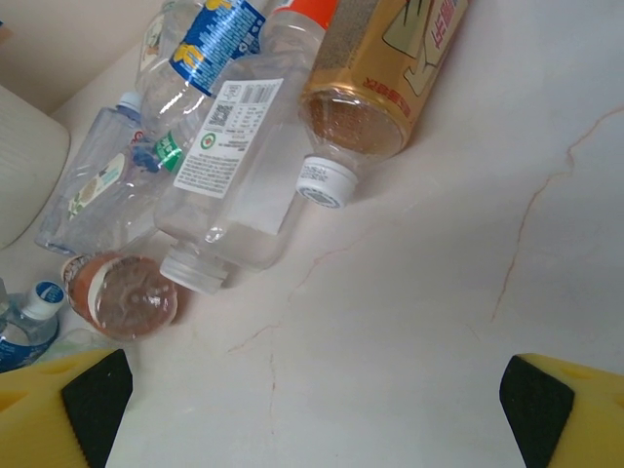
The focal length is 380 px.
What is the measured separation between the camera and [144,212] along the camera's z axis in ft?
1.047

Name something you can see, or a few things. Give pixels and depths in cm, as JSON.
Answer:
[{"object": "white-labelled bottle", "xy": [239, 166], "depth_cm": 22.4}]

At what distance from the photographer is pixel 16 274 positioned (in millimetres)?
498

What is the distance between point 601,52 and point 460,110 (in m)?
0.067

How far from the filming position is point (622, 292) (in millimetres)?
145

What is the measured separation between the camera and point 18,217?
1.716ft

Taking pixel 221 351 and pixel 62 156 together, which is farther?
pixel 62 156

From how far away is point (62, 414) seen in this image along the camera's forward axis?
72 millimetres

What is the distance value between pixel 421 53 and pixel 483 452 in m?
0.185

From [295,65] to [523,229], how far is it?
0.161m

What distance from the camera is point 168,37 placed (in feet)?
1.174

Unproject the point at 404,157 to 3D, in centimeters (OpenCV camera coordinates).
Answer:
(5.5, -4.5, 22.6)

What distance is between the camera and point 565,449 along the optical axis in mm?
72

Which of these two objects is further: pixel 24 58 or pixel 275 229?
pixel 24 58

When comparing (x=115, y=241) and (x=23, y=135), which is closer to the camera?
(x=115, y=241)

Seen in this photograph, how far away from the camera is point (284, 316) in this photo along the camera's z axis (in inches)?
9.06

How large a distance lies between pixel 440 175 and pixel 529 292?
77 millimetres

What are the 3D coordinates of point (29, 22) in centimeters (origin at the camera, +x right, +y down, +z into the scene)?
(-41.5, -31.3, 56.3)
